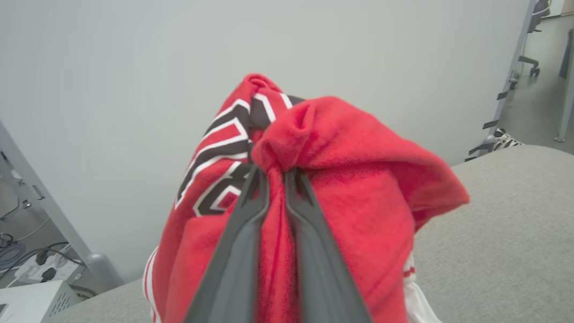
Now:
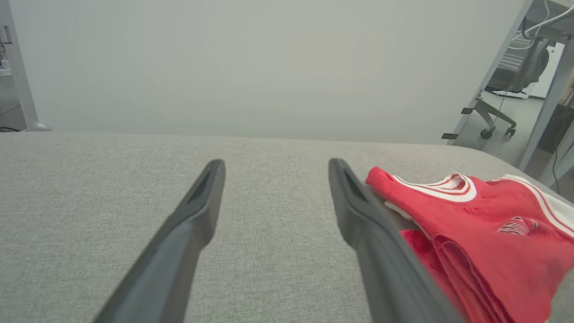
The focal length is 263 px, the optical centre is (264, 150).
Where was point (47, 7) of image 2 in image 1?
[69, 156]
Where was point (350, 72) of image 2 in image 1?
[376, 104]
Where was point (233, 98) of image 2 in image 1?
hidden
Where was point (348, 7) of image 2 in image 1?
[359, 47]
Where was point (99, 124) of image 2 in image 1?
[148, 236]
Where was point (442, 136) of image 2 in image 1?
[483, 127]
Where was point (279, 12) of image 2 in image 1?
[292, 78]
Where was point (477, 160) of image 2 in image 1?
[545, 168]
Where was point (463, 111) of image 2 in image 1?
[499, 97]
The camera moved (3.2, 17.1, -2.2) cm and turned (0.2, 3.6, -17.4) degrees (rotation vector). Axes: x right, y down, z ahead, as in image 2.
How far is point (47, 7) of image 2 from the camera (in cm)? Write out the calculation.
Same point in image 1: (69, 156)
Lens distortion: too large to triangulate
Estimated depth: about 48.1 cm
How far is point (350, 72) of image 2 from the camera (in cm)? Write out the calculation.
Same point in image 1: (376, 104)
Lens distortion: small
With the camera's turn undone = (376, 104) rotated by (-0.2, -3.6, 17.4) degrees = (365, 138)
Shift in y = 138 - 72 = 66 px
Pixels from centre = 138 - 150 = -12 px
Depth = (focal length * move down - pixels from centre * move ahead) / shift = (263 * 17.1 - (-12) * (-2.2)) / 66 = (4497.3 - 26.4) / 66 = 4470.9 / 66 = 67.7 cm
